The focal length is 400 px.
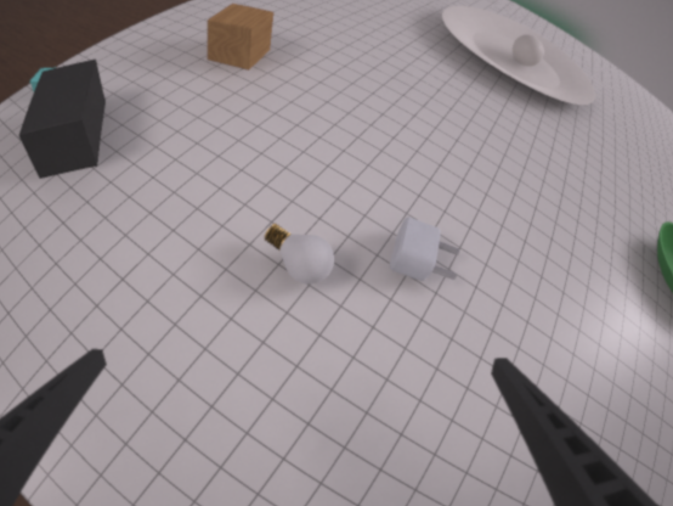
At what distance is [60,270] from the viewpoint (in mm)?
195

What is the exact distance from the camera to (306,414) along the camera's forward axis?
184 millimetres

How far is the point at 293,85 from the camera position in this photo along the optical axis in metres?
0.322

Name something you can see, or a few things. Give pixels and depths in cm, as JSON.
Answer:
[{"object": "plate", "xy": [498, 49], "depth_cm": 45.8}, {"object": "box", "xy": [64, 119], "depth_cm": 20.1}, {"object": "bulb", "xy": [301, 254], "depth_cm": 20.3}, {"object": "ball", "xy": [527, 50], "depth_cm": 41.7}, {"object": "block", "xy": [239, 35], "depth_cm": 29.7}, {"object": "plug", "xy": [419, 251], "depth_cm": 22.4}]

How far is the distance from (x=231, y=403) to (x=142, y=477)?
58mm

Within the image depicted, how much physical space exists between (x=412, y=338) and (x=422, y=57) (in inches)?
12.71

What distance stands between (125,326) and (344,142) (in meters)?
0.198

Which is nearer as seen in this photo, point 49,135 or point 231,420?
point 231,420

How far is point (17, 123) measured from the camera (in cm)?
24.9

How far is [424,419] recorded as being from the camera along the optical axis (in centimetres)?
19.2

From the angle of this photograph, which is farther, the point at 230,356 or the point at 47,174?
the point at 47,174

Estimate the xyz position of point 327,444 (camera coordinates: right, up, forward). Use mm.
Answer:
(-4, -92, 177)

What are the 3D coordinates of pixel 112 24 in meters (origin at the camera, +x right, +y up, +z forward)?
(-1.407, 1.451, 1.962)

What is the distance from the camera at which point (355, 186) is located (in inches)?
10.61

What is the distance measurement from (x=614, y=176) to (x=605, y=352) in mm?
229

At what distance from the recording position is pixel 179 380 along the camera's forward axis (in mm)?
180

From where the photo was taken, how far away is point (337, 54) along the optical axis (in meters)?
0.366
